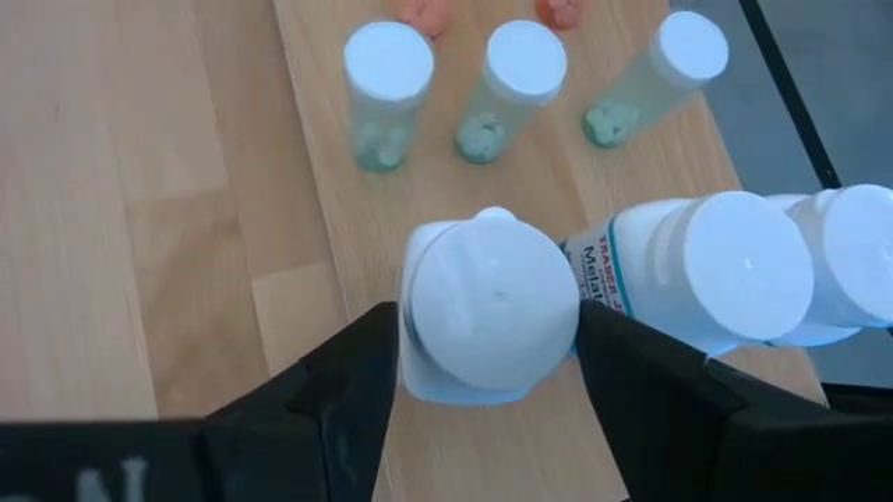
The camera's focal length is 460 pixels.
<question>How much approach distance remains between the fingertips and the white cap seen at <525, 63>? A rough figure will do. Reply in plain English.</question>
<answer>That'd be 2 inches.</answer>
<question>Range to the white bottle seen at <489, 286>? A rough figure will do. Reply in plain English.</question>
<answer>I'd estimate 4 inches.</answer>
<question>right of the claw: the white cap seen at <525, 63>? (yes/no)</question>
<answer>yes</answer>
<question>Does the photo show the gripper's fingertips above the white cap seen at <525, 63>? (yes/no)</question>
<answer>No.</answer>
